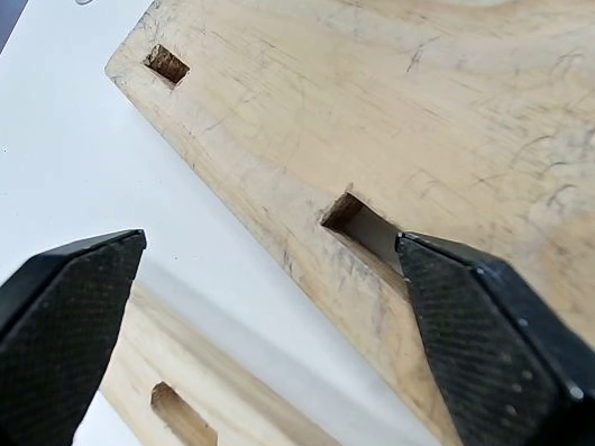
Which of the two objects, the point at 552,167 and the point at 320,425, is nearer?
the point at 552,167

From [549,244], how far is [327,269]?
0.05 metres

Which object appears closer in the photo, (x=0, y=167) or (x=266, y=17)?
(x=266, y=17)

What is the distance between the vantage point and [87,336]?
7.0 centimetres

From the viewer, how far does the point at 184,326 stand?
151 millimetres

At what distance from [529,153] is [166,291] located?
0.15 metres

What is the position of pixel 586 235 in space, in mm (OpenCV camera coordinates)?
(66, 3, 82)

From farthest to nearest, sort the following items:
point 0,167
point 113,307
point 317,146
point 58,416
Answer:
point 0,167 > point 317,146 > point 113,307 > point 58,416

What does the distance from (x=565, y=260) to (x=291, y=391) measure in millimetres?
94

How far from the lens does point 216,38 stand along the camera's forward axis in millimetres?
143

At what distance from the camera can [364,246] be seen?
0.354 feet

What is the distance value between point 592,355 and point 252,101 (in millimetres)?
116

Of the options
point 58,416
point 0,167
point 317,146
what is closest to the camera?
point 58,416

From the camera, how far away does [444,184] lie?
3.78 inches

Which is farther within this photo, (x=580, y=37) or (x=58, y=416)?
(x=580, y=37)

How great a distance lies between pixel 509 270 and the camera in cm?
6.8

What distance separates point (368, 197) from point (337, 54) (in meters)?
0.05

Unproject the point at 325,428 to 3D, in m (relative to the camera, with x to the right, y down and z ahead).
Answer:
(0.009, 0.071, 0.118)

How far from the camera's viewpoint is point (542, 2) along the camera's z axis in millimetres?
106

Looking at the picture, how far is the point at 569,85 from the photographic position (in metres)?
0.10

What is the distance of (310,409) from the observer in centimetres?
12.1

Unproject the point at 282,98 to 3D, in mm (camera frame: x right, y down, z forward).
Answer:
(-6, -45, 122)
